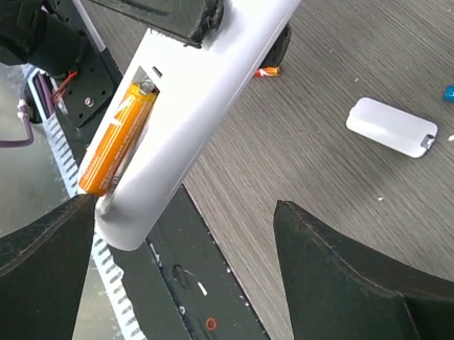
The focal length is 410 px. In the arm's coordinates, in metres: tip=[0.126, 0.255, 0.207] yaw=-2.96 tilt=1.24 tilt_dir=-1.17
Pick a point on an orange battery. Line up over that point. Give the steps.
Orange battery: at (132, 113)
Going straight down, the gripper lands at: (183, 204)
Gap right in the image ≈ -0.005 m
Gap up in the image ≈ 0.028 m
Image right, in the arm's axes = (cos(yaw), sin(yaw)) = (cos(-2.96), sin(-2.96)) = (-0.984, -0.181)
Image up, in the arm's axes = (-sin(yaw), cos(yaw)) = (0.181, -0.984)
Move = gap right × image right + gap up × image up = -0.005 × (-0.984, -0.181) + 0.028 × (0.181, -0.984) = (0.010, -0.027) m
Target = tip + move = (0.126, 0.255) + (0.010, -0.027) = (0.136, 0.228) m
Length of the move = √(0.010² + (-0.027)²) = 0.029 m
Lined up already (within 0.02 m)? 0.029 ≥ 0.02, so no
